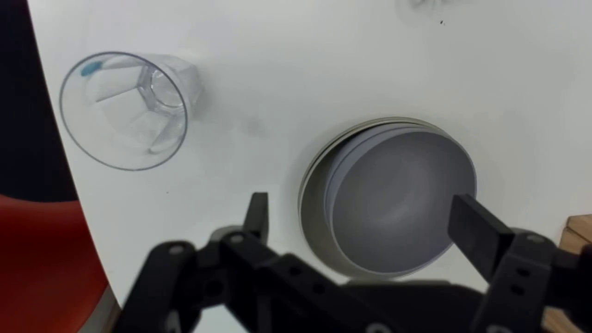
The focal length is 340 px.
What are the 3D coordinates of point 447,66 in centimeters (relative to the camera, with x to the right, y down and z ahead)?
(18.4, -12.4, 41.6)

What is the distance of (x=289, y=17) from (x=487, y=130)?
29.4cm

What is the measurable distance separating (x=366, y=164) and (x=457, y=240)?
0.286 meters

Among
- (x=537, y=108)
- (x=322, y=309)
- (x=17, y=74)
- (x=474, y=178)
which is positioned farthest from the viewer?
(x=17, y=74)

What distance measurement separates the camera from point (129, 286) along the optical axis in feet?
1.644

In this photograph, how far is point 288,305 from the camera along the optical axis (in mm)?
86

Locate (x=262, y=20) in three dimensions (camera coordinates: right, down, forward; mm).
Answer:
(-39, -167, 384)

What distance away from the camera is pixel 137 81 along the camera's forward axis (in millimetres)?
397

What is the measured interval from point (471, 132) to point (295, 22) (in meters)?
0.268

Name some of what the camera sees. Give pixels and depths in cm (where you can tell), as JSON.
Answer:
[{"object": "clear glass", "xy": [125, 115]}, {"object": "wider beige-grey bowl", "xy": [317, 217], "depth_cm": 43.2}]

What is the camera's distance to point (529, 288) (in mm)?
85

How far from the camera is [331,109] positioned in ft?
1.393

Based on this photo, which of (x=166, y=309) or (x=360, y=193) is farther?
(x=360, y=193)

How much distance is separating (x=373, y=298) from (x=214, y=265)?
0.171 feet

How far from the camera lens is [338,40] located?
0.397 meters

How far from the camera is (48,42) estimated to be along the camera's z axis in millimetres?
379

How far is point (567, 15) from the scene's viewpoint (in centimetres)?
40.3
